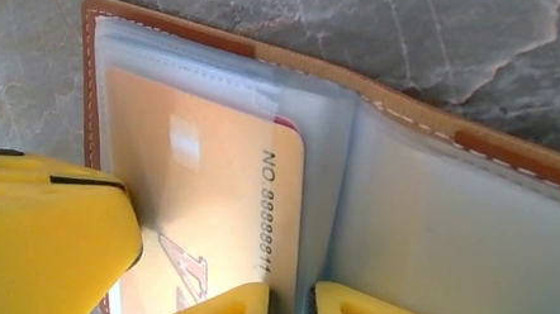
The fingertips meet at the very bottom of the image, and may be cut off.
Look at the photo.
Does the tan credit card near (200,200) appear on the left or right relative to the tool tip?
left
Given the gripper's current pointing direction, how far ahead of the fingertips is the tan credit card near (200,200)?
1.3 centimetres
